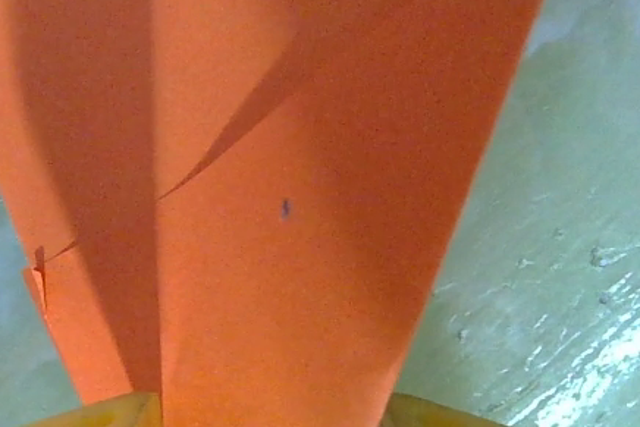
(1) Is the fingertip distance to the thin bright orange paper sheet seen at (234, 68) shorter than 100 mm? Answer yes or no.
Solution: yes
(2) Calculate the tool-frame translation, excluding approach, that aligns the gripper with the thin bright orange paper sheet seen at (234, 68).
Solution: left by 6 mm / up by 46 mm
